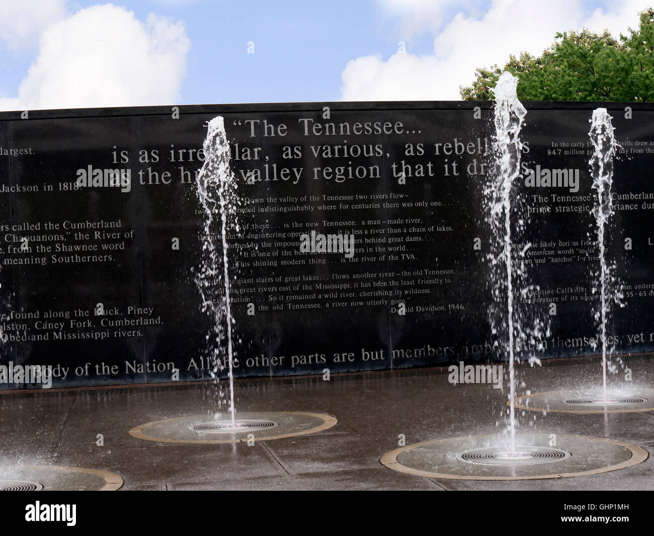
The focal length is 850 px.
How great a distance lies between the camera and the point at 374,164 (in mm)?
11695

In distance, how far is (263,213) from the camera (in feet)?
37.5

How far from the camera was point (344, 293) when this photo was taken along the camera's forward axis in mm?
11602

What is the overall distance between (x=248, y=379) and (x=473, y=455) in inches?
217

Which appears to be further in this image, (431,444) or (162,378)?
(162,378)

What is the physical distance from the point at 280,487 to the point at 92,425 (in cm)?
350

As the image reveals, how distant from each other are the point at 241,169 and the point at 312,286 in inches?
72.2

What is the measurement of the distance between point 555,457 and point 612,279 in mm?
6965

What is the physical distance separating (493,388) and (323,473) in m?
4.64

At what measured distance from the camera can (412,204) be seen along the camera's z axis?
1177 cm

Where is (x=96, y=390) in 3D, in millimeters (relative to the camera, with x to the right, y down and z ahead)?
(-2965, 1575, 10969)

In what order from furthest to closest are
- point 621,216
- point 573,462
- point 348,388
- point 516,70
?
point 516,70
point 621,216
point 348,388
point 573,462

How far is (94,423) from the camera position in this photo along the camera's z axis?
337 inches

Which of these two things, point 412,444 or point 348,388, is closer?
point 412,444

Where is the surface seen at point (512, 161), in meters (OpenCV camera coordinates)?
(2.67, -1.53, 12.27)

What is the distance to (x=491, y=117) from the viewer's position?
12.1 m

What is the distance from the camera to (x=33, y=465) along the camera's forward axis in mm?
6566

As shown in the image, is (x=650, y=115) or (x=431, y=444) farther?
(x=650, y=115)

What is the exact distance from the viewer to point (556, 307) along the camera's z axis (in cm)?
1219

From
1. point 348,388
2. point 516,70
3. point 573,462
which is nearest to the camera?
point 573,462

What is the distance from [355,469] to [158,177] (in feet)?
20.9

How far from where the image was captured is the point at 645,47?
115 feet

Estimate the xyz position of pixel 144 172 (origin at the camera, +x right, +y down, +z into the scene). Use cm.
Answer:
(-242, -127, 1128)
